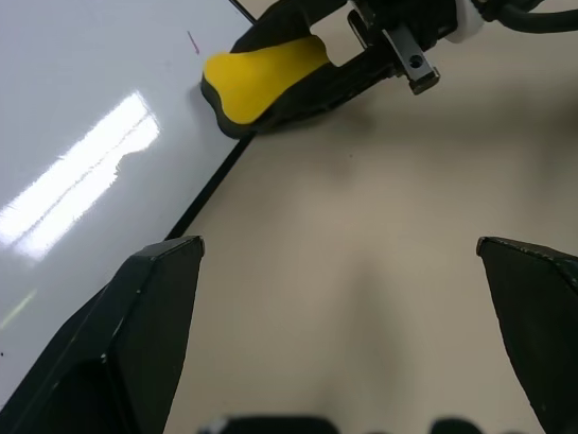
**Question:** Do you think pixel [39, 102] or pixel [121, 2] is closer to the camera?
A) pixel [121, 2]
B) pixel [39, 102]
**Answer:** B

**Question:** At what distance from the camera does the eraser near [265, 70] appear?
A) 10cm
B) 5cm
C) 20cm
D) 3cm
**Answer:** C

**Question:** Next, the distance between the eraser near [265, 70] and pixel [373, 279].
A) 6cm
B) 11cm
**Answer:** B

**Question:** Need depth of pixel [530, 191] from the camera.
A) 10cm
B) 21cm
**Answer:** B

